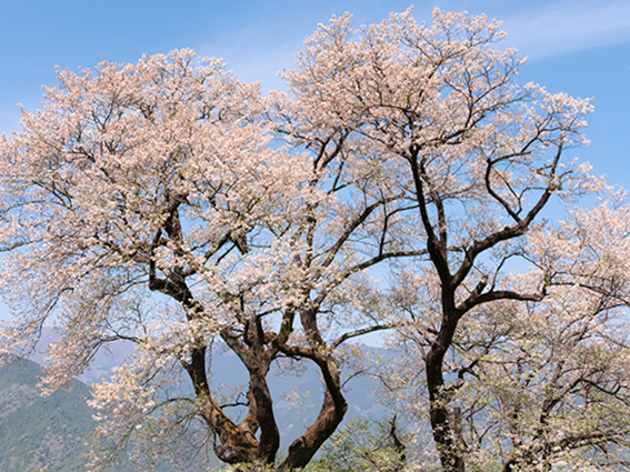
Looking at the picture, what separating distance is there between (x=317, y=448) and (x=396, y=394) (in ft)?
9.03

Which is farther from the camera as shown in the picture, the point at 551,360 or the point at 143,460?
the point at 143,460

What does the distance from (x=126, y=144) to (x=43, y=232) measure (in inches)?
136

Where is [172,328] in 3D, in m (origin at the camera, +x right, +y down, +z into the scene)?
(-3.05, 1.98, 9.12)

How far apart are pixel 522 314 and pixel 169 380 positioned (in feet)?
34.3

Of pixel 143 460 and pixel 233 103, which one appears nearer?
pixel 143 460

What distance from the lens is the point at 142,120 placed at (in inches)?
539

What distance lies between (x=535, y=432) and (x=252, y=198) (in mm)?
8255

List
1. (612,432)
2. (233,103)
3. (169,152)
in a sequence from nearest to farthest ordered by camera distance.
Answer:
(612,432), (169,152), (233,103)

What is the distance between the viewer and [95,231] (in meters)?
10.2

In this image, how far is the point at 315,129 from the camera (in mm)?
14473

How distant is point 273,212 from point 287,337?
12.4 feet

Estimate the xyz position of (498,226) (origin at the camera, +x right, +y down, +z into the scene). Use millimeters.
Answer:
(5401, -296, 12509)

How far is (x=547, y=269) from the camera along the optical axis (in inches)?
415

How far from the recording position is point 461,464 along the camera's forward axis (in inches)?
436

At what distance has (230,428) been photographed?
1168 cm

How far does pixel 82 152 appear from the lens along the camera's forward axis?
1237 cm

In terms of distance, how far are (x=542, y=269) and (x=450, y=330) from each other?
9.18ft

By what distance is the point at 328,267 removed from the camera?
1073 cm

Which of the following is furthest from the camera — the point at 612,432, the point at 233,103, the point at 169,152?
the point at 233,103

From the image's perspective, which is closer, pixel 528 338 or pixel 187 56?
pixel 528 338

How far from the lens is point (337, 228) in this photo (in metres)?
13.9

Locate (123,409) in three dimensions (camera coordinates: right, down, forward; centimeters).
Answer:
(-421, 381, 935)
